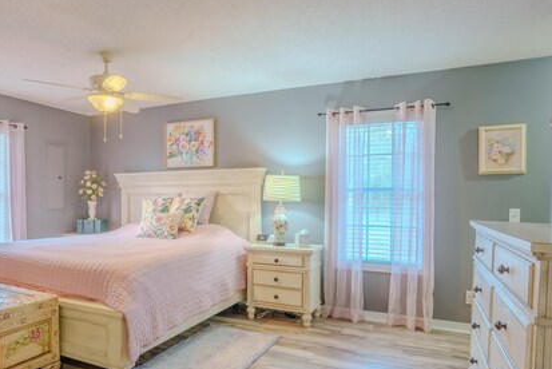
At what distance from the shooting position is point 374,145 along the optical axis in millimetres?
3741

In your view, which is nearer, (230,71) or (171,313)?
(171,313)

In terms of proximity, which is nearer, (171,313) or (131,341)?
(131,341)

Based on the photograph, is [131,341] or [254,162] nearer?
[131,341]

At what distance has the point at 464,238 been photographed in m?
3.56

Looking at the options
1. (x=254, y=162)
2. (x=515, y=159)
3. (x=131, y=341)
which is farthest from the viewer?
(x=254, y=162)

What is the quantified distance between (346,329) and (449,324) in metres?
0.91

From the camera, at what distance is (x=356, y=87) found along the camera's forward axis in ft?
12.8

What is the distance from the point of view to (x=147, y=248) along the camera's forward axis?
2990 mm

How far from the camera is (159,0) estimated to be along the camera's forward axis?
220cm

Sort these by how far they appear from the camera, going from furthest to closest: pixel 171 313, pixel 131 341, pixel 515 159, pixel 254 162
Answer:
1. pixel 254 162
2. pixel 515 159
3. pixel 171 313
4. pixel 131 341

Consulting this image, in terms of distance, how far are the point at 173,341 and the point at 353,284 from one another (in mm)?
1757

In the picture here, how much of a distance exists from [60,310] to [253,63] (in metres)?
2.42

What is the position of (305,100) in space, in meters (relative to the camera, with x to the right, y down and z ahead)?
(0.28, -0.86, 4.05)

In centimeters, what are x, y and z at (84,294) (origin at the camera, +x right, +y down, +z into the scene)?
(-124, 71, 228)

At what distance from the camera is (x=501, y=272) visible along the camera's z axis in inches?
65.7

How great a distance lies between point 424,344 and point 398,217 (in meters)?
1.09

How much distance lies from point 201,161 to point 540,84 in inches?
127

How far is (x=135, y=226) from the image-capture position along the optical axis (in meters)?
4.19

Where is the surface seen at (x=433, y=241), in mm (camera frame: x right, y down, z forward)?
(1391, 522, 3589)

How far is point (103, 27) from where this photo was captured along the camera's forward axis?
8.18 feet

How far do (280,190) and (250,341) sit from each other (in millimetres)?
1435

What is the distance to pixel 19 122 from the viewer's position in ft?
13.6
